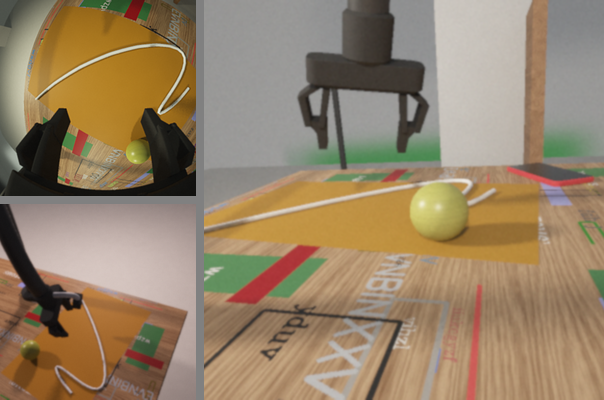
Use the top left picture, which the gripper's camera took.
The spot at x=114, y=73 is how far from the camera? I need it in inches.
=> approximately 6.3 inches
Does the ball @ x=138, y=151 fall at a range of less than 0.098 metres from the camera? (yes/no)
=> no
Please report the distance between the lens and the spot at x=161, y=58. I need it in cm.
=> approximately 13.1 centimetres
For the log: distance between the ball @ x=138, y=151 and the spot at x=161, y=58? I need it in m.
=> approximately 0.186 metres
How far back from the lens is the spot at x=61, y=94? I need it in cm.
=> approximately 19.5 centimetres
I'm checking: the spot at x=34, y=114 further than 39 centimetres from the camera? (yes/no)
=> no
